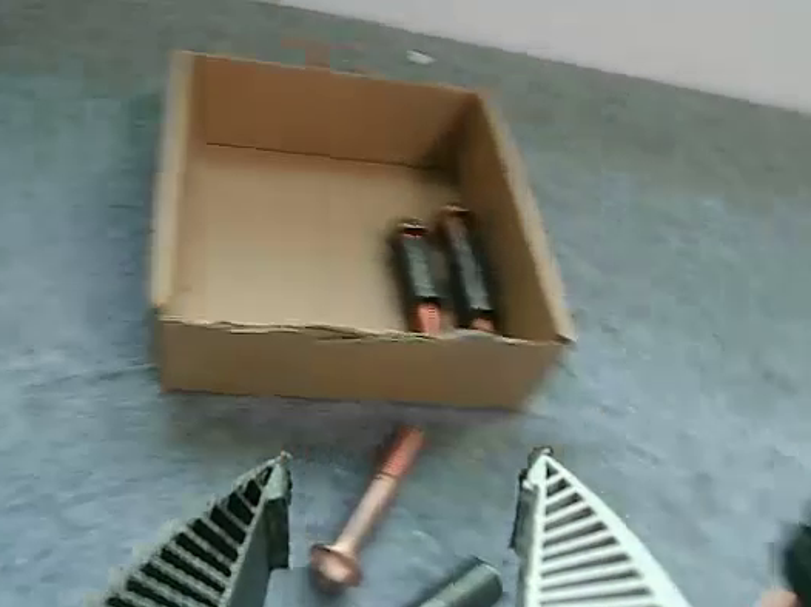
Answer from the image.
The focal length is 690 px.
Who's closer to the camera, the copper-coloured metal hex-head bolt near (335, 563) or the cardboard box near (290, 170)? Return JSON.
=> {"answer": "copper-coloured metal hex-head bolt"}
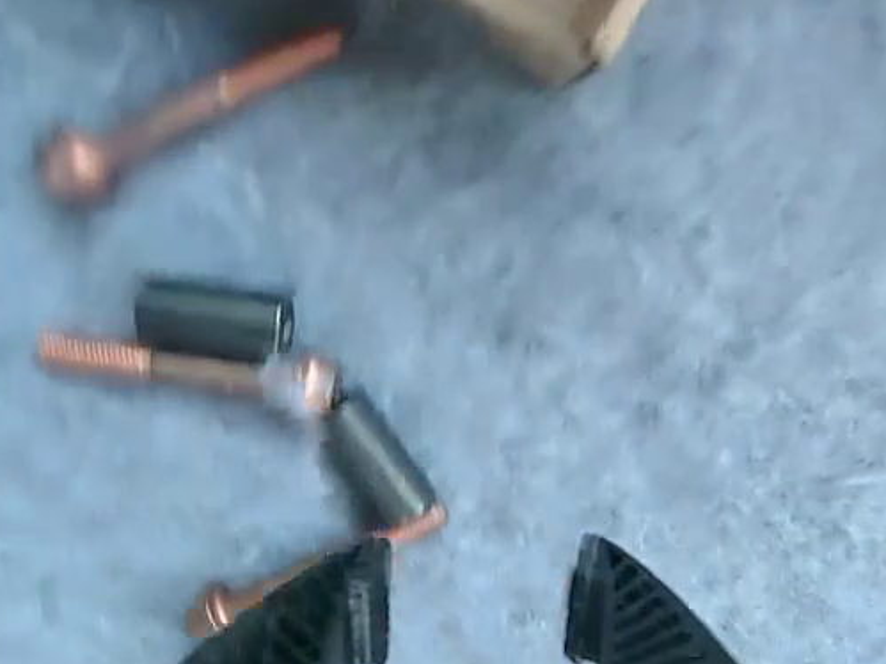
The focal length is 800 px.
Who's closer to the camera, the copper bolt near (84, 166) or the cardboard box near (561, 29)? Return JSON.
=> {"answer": "cardboard box"}
